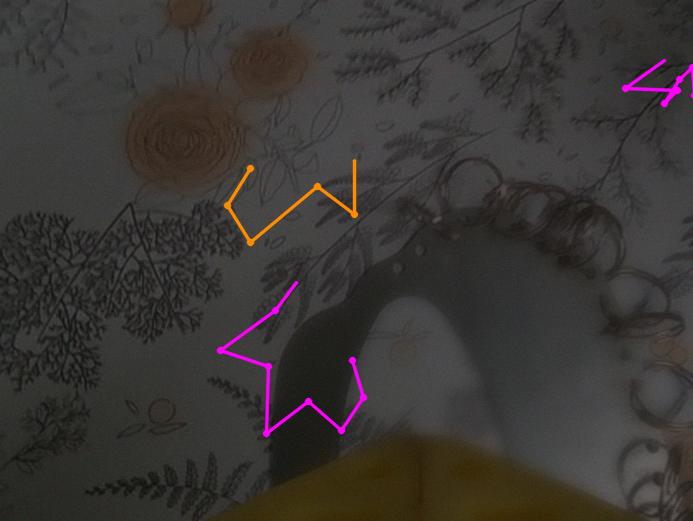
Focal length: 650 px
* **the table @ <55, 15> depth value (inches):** 9.4
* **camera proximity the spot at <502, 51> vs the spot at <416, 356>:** spot at <416, 356>
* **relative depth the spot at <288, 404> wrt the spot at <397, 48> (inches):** -1.7
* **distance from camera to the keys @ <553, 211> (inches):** 8.8
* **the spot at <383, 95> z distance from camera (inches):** 9.3
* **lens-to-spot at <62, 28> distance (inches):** 9.3
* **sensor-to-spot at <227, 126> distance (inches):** 9.0
